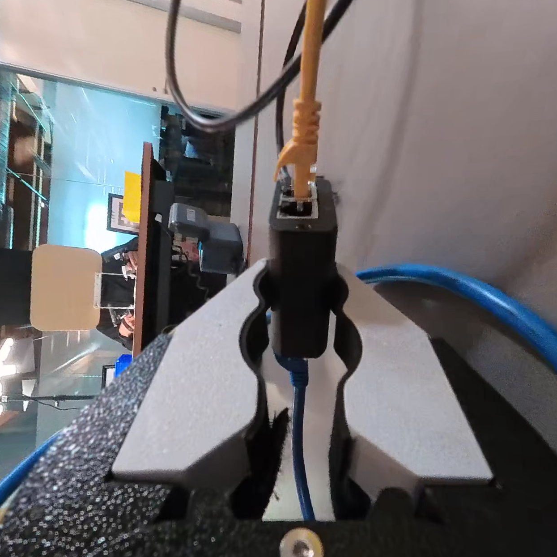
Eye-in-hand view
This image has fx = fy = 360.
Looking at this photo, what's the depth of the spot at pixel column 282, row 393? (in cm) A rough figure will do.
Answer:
26
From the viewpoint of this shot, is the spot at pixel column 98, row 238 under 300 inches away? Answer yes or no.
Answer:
Yes
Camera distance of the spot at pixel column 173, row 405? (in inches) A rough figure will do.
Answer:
3
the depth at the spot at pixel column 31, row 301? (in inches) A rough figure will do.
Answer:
57
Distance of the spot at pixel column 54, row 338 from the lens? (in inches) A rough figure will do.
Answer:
140
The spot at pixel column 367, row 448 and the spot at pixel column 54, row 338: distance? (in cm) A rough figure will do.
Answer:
413
